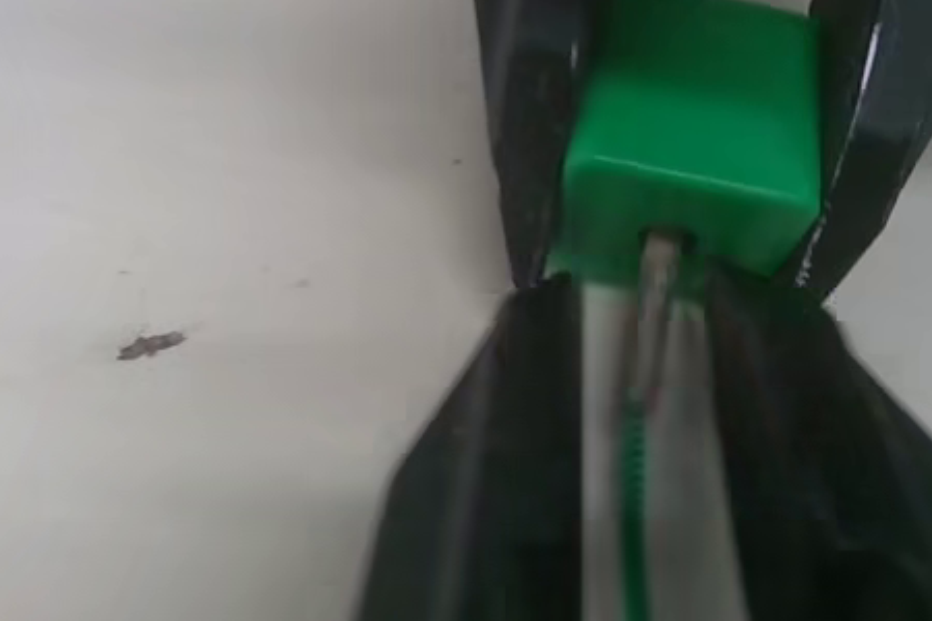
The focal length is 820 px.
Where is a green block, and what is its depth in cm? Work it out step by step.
Pixel: (699, 127)
Edge pixels: (579, 123), (818, 171)
Apparent size = sqrt((818 - 579)**2 + (171 - 123)**2) = 244 px
Physical size ~ 2.7 cm
Distance from the camera = focal length * physical size / apparent size = 820 * 2.7 / 244 = 9.1 cm
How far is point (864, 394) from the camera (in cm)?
7.3
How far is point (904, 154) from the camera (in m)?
0.088
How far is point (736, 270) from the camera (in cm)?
9.4
